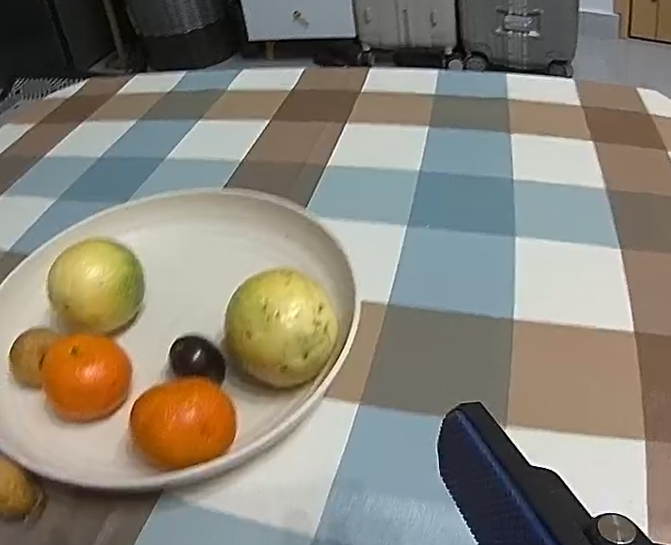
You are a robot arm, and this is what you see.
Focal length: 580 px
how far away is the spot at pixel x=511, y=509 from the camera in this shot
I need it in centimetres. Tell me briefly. Roughly 8.7 cm from the viewpoint.
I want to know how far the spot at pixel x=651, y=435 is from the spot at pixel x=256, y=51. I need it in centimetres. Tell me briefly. About 203.4 cm.
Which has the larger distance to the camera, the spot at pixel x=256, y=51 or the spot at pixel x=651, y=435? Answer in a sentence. The spot at pixel x=256, y=51 sits farther back.
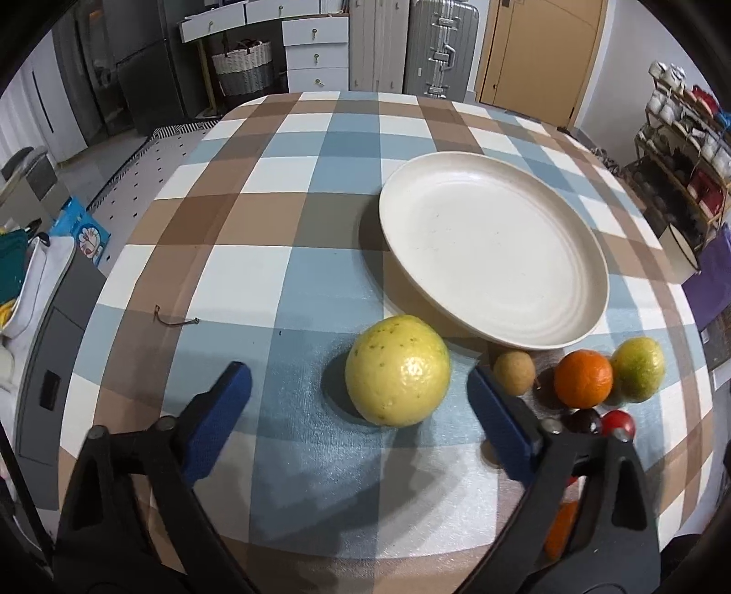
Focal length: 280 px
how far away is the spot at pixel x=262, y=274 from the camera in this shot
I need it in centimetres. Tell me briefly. Roughly 18.6 cm from the viewpoint.
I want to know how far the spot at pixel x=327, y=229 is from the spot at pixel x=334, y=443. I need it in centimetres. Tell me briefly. About 15.0 cm.
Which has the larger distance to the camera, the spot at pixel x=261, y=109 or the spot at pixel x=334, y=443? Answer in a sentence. The spot at pixel x=261, y=109 sits farther back.
